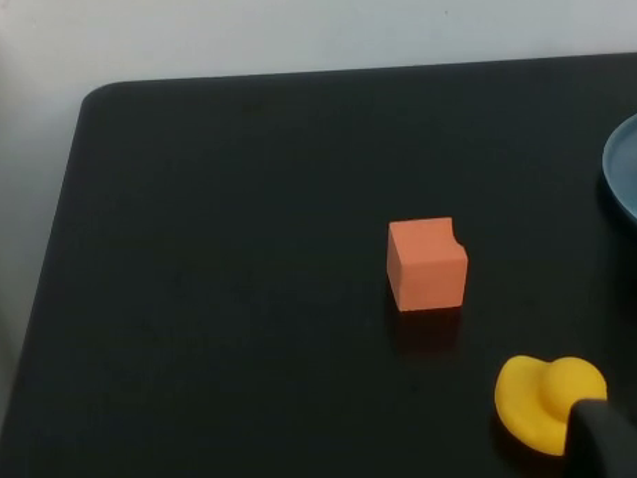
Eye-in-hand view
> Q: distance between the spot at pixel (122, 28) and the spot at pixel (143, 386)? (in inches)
14in
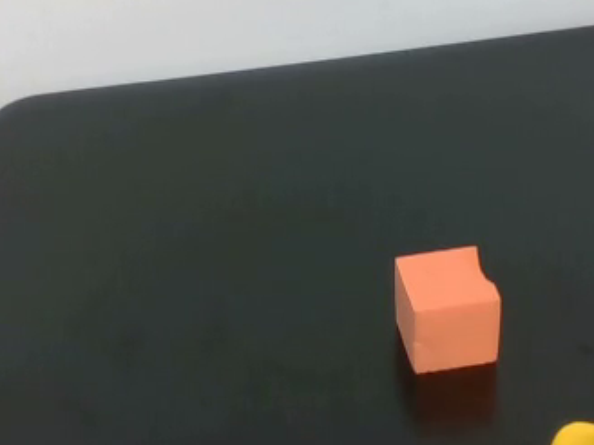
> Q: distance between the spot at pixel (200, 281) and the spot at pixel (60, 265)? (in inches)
3in
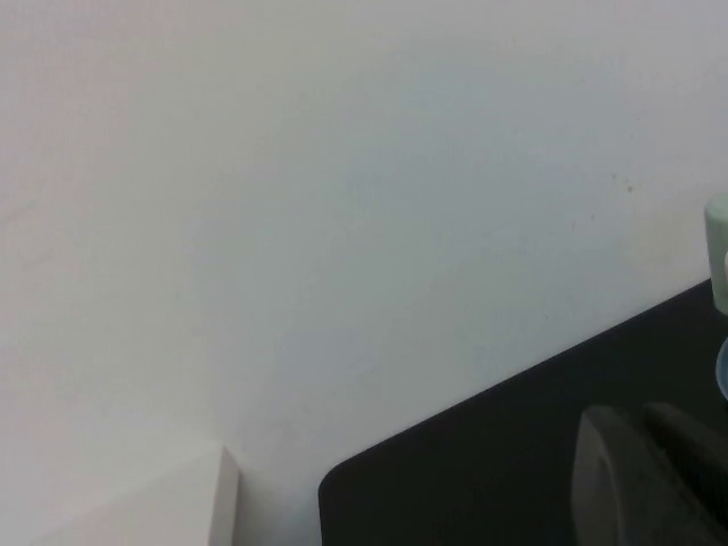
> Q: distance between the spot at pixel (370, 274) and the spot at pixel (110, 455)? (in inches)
13in
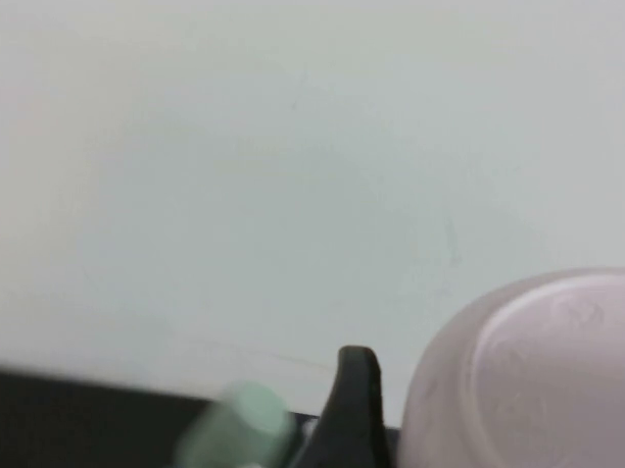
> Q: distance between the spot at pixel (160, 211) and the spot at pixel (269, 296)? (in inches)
7in
